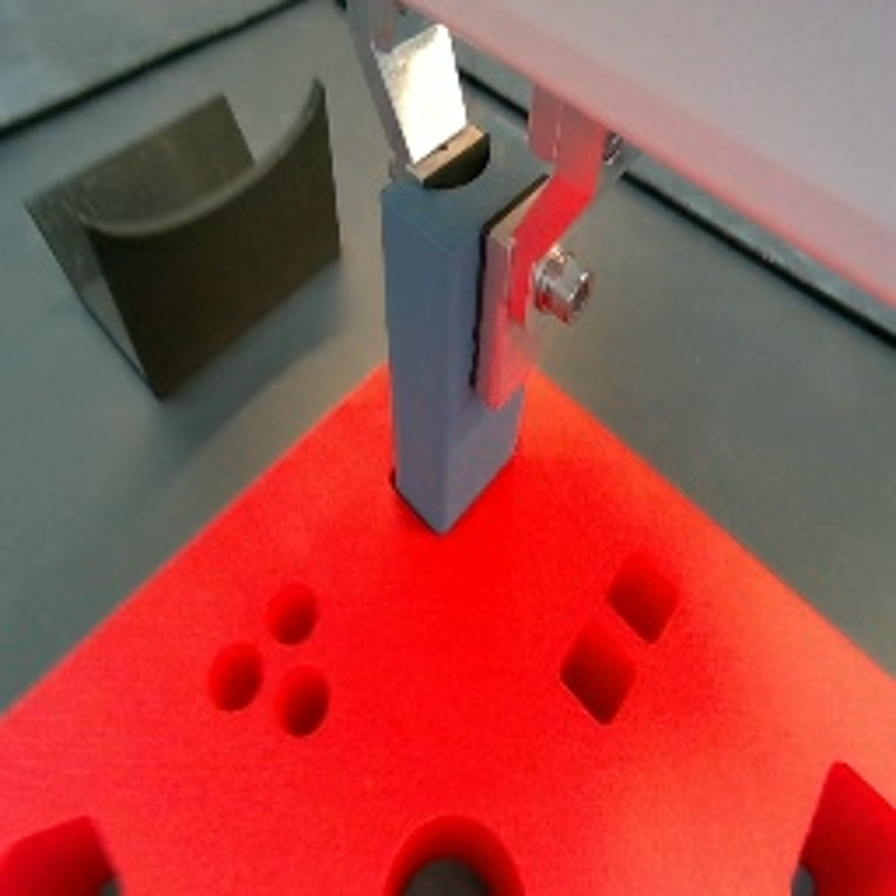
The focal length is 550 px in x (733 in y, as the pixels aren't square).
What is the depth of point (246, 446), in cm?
25.4
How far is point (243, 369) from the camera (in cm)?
27.6
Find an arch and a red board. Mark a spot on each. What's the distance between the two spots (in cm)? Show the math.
Arch: at (155, 229), depth ≈ 22.8 cm
Red board: at (211, 561), depth ≈ 17.0 cm
Difference across the image ≈ 10.7 cm
Depth difference = 22.8 - 17.0 = 5.8 cm
Distance = √(difference across the image² + depth difference²) = √(10.7² + 5.8²) = 12.2 cm
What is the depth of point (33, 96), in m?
0.371
